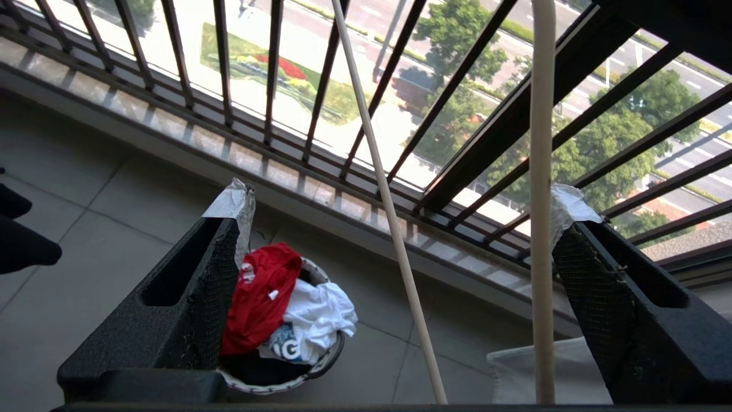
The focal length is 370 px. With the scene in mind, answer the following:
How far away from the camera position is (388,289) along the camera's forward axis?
1.348m

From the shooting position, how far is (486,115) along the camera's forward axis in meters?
0.821

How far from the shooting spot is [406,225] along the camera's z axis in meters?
1.178

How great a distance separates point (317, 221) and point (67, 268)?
2.558 ft

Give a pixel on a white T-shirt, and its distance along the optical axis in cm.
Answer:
(317,312), 93.2 cm

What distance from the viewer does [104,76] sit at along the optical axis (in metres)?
1.091

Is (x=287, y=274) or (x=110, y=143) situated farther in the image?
(x=110, y=143)

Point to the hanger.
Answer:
(389,211)

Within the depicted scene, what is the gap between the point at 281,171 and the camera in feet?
3.761

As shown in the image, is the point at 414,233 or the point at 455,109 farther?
the point at 414,233

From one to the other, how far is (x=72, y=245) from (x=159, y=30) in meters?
0.736

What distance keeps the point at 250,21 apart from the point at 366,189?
1.780 feet

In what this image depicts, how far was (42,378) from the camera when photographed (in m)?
1.030

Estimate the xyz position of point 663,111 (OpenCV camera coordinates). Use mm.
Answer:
(512, -163, 651)

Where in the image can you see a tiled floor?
[86, 218]

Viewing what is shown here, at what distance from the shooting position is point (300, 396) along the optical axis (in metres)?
1.165

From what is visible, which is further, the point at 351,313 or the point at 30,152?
the point at 30,152

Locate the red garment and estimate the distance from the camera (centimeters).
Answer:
(259,297), 85.6 centimeters

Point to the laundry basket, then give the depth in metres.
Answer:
[320,366], 0.889 metres

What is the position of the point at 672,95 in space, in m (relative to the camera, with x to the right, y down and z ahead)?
(0.503, -0.182, 0.622)

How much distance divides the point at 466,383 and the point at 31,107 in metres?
1.785

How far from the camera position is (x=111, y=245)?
1194 millimetres
